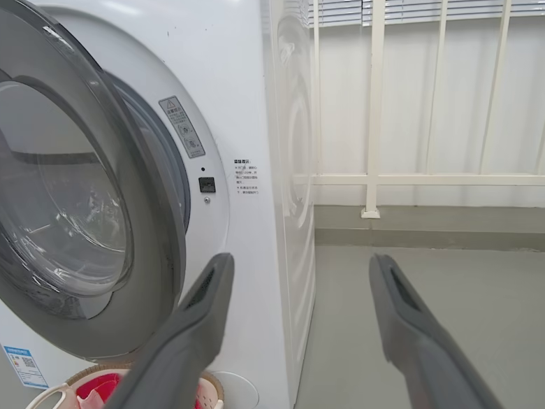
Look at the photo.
> Let me check the distance from pixel (509, 297) to pixel (425, 224). Answer in feet.
1.4
> What depth would a depth sensor at the camera report for pixel (425, 18) (feet)?
4.1
> How far away from the viewer does pixel (73, 197) sit (feet)?
1.9
> Do you think pixel (339, 149) or pixel (503, 321) is closer to the camera?
pixel (503, 321)
> What's the range from the camera to pixel (521, 40) (feet)?
4.0
